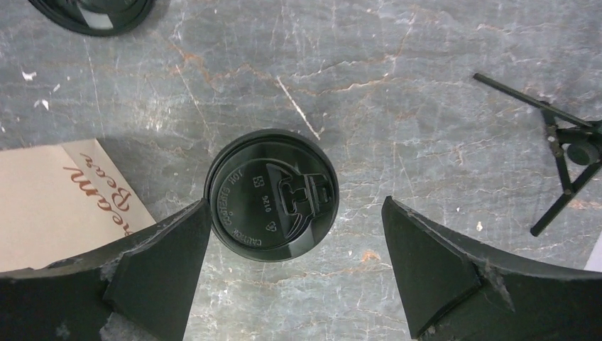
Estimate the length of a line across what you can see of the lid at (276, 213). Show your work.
Actual size: about 8.5 cm
Edges: (256, 131), (288, 259)
Size in the image = sqrt((288 - 256)^2 + (259 - 131)^2) = 132 px
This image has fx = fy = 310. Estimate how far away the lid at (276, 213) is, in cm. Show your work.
Depth = focal length * actual size / size in the image = 310 * 8.5 / 132 = 20.0 cm
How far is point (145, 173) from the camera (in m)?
0.282
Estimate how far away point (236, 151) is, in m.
0.189
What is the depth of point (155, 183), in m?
0.285
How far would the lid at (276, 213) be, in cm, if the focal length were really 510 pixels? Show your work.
Depth = focal length * actual size / size in the image = 510 * 8.5 / 132 = 32.8 cm
